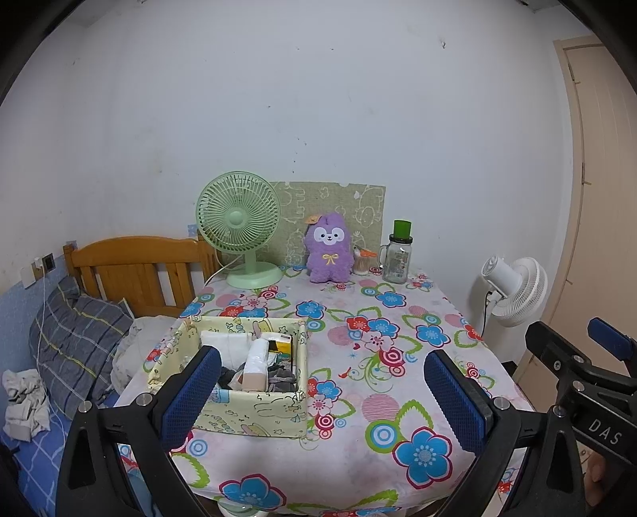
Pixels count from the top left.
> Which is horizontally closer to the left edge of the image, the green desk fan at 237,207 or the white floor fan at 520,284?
the green desk fan
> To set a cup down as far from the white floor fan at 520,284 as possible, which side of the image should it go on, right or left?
left
